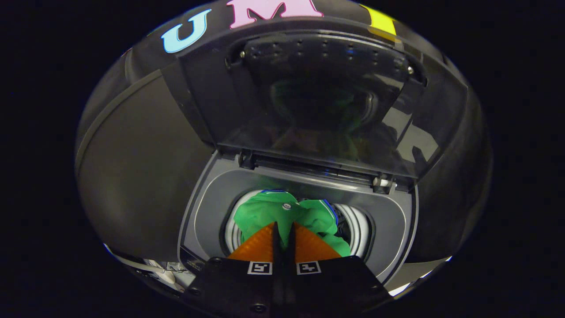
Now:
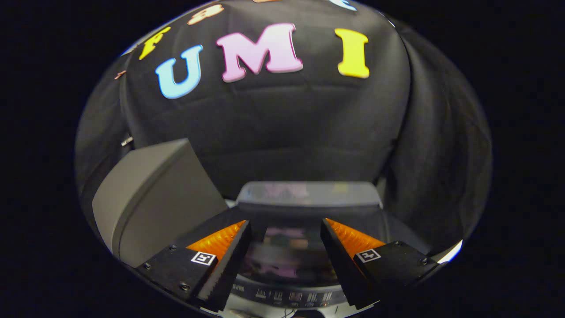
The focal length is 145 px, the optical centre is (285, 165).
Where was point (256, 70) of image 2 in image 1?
[268, 18]
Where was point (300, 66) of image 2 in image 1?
[319, 15]
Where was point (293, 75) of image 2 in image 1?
[311, 22]
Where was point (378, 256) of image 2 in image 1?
on the gripper
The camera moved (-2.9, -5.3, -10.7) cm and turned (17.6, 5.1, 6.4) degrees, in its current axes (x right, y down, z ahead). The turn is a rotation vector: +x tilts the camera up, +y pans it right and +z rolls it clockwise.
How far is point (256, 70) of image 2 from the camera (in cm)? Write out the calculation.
Same point in image 1: (268, 18)
Lens distortion: too large to triangulate
Depth ≈ 48.0 cm
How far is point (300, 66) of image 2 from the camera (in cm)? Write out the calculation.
Same point in image 1: (319, 15)
Lens distortion: too large to triangulate
Depth ≈ 46.2 cm
